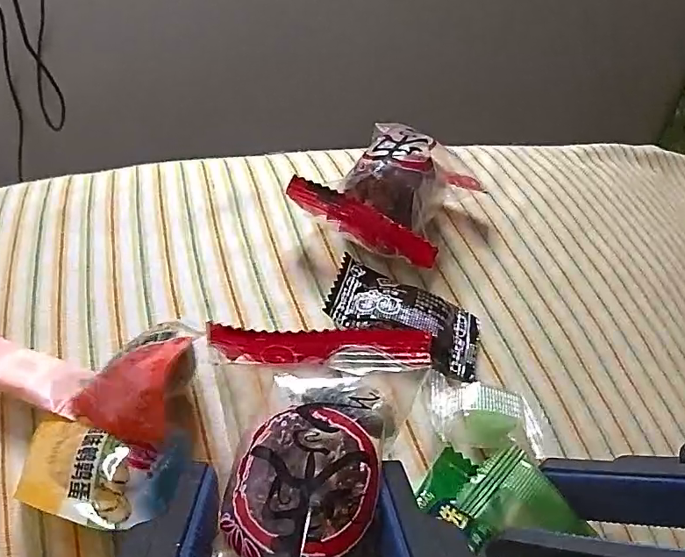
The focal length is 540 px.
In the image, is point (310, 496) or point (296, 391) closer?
point (310, 496)

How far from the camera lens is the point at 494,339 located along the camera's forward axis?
180mm

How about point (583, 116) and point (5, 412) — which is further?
point (583, 116)

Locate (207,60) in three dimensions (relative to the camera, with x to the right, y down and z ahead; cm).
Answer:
(-12.7, -21.6, 48.6)

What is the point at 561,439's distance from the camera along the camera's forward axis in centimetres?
15.5

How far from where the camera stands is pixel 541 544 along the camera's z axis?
10.7cm

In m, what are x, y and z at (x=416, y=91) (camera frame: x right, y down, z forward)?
(0.087, -0.216, 0.595)

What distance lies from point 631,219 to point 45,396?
0.269 m

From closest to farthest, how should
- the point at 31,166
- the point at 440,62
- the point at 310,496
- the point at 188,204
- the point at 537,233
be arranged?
the point at 310,496
the point at 188,204
the point at 537,233
the point at 31,166
the point at 440,62

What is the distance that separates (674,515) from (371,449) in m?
0.085

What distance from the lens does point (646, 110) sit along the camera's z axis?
2.439 ft

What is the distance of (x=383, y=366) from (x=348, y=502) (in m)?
0.037

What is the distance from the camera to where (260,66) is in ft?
1.677

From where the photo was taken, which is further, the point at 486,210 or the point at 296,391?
the point at 486,210

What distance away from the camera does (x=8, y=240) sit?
17.0 cm

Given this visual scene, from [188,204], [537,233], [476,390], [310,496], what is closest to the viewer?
[310,496]

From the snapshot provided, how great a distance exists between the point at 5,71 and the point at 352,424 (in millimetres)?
498

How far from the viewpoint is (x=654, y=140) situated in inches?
31.70

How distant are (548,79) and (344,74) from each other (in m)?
0.287

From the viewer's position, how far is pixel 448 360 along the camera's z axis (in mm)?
164

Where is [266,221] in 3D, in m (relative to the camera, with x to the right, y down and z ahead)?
(-0.028, -0.021, 0.200)

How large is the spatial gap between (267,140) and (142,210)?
0.403m

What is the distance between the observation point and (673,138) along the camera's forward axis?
0.781 meters
